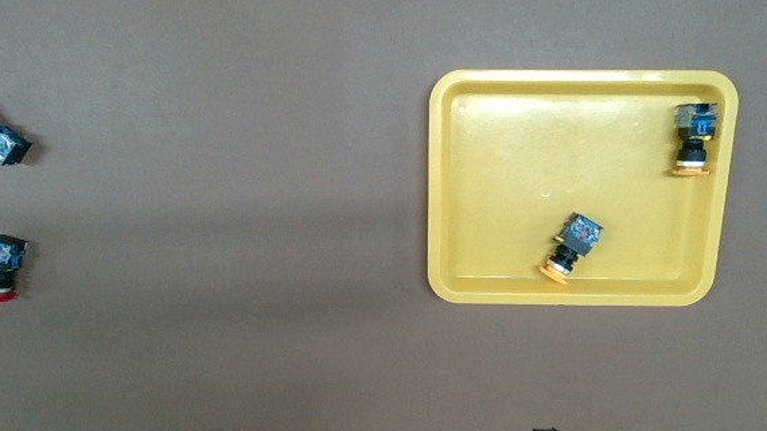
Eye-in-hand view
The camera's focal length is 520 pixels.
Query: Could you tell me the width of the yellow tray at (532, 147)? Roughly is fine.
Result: 33 cm
